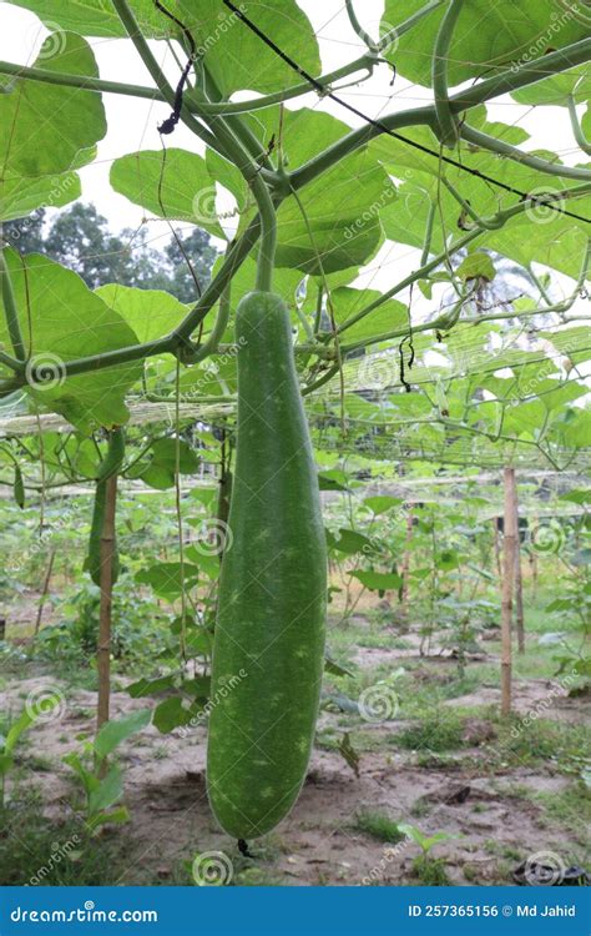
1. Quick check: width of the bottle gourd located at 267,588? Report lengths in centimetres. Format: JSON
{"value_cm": 9.0}
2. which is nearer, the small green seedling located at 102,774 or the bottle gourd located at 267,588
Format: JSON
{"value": "bottle gourd"}
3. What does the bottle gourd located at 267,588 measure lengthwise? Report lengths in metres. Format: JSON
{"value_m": 0.480}
